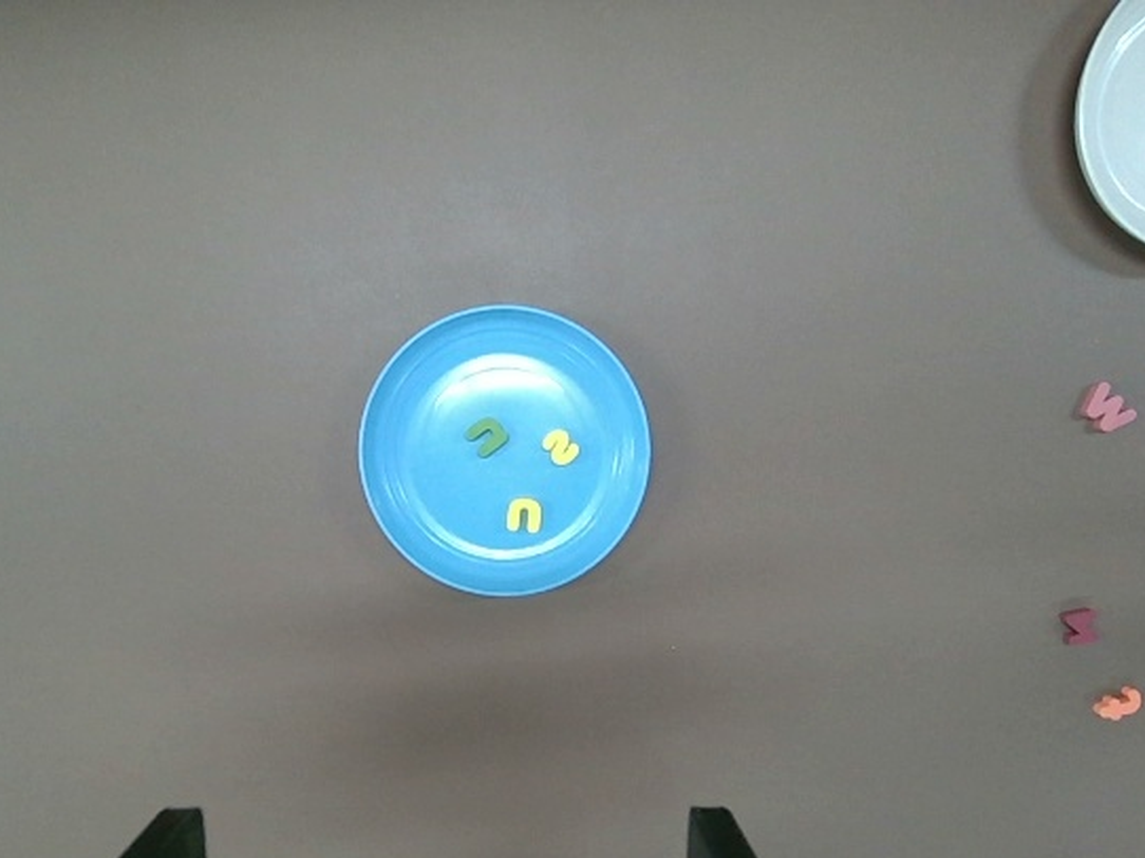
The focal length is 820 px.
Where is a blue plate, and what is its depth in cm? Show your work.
Location: (505, 427)
Opposite edges: (360, 451), (649, 451)
Size in the image = 649 - 360 = 289 px
Actual size: about 19.7 cm
Distance = focal length * actual size / size in the image = 820 * 19.7 / 289 = 55.9 cm
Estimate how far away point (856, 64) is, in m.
0.54
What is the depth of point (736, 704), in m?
0.60
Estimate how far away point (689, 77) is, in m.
0.54
